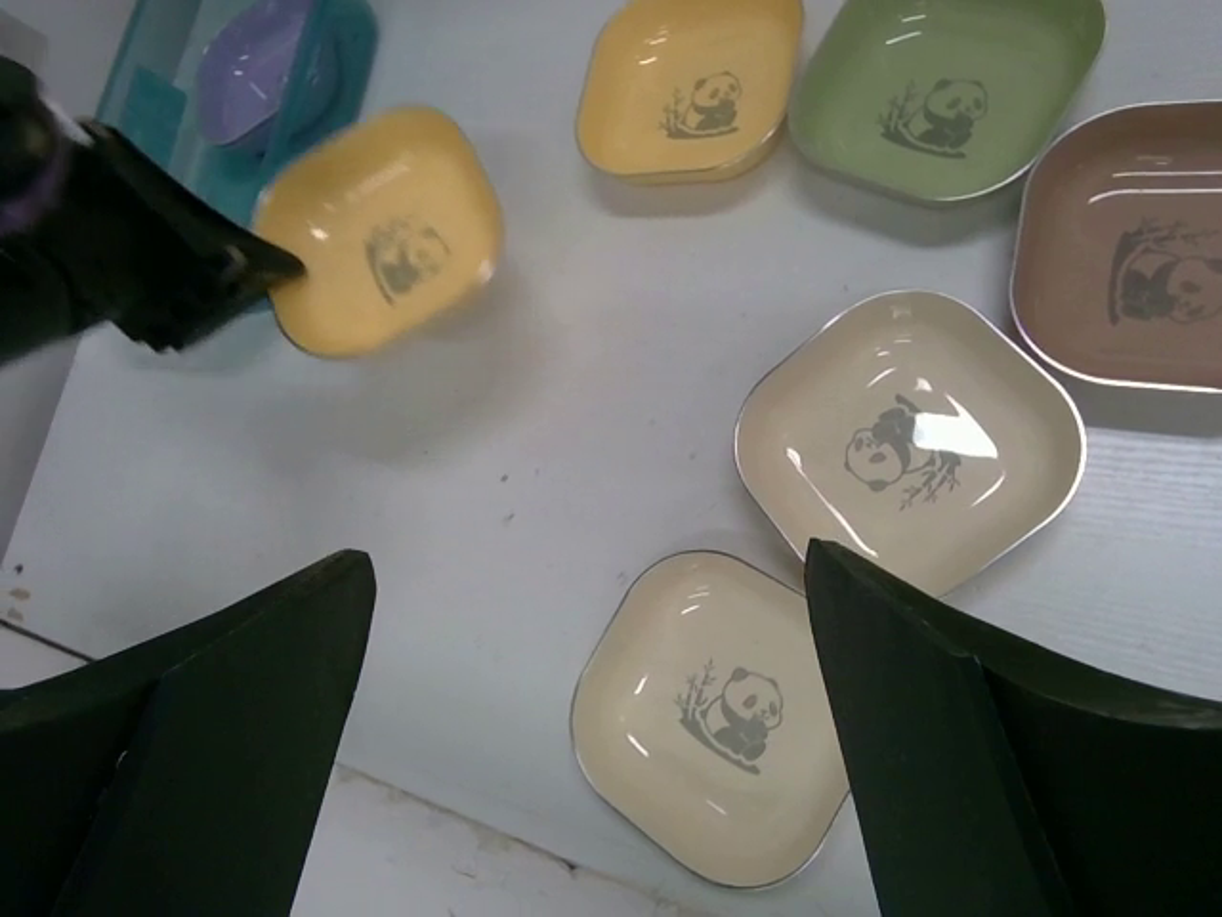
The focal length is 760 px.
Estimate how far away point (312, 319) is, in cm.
43.5
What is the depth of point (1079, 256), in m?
0.381
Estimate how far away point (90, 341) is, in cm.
72.6
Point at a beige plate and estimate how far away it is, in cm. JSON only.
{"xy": [909, 440], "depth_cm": 39.4}
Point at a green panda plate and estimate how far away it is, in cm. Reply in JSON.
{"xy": [927, 100], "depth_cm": 43.5}
